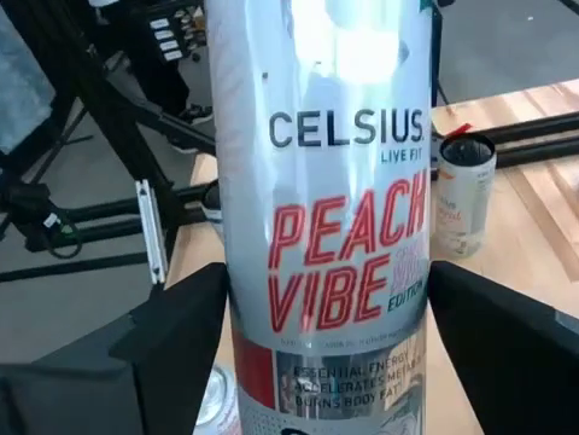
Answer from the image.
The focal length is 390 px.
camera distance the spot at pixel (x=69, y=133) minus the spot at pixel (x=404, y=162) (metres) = 2.97
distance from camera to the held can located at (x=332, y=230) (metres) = 0.09
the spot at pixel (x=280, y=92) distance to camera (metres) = 0.08
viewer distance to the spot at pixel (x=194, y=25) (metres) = 1.56
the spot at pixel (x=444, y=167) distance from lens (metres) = 0.40
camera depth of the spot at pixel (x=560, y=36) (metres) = 2.28
